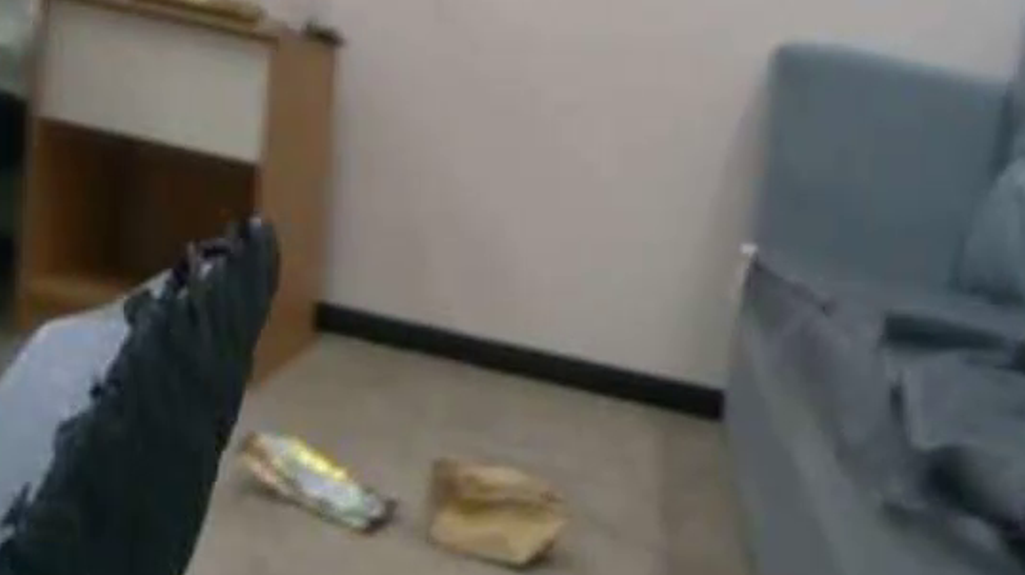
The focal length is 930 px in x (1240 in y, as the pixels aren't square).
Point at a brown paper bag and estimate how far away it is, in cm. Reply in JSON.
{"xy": [496, 513], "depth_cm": 116.5}
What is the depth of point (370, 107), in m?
1.865
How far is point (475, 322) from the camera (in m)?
1.881
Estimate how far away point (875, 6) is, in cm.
181.2
